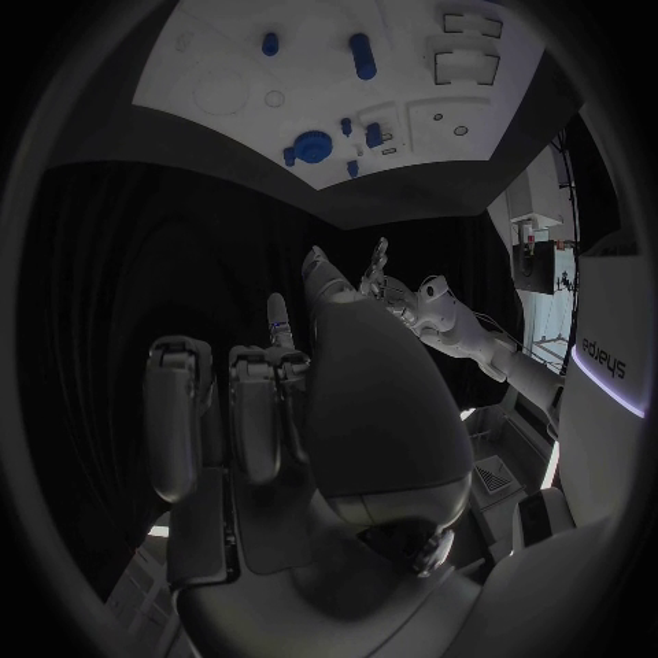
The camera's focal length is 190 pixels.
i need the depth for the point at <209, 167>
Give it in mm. Around 237 mm.
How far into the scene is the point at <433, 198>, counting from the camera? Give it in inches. Around 17.2 in.
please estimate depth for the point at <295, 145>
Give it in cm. Around 22.8 cm.
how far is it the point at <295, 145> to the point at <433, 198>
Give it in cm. Around 43.3 cm.
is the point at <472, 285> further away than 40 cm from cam Yes.
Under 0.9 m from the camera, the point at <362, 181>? Yes.
